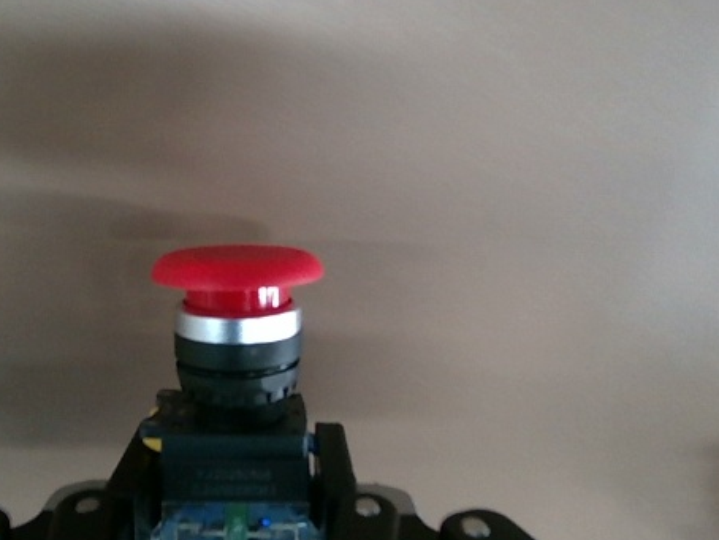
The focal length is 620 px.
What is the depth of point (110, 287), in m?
0.175
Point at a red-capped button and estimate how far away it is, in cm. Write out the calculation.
Location: (230, 281)
Edge pixels: (154, 280), (317, 280)
Size in pixels = 317 - 154 = 163 px
True size: about 3.8 cm
Distance from the camera = focal length * true size / size in pixels = 620 * 3.8 / 163 = 14.5 cm
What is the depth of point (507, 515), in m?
0.229
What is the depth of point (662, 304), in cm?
20.8
